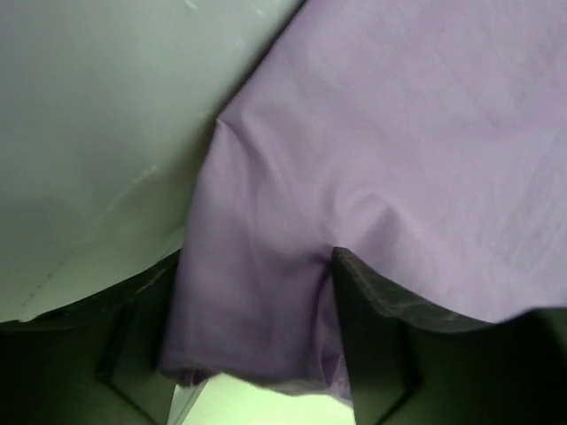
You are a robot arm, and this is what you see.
> depth of point [357, 19]
Tell me briefly.
About 0.147 meters from the camera.
> Can you see whether point [415, 347] or point [331, 328] is farther from the camera? Answer in a sentence.
That's point [331, 328].
> Work out how far point [475, 150] is from the camera's viewpoint. Answer in a sentence.
It's about 0.183 meters away.
> Which is farther out, point [125, 329] or point [390, 114]? Answer in a sentence.
Point [390, 114] lies farther out.
> From where this photo was taken, how far away is point [497, 155]? Tell me briefly.
0.188 meters or so.
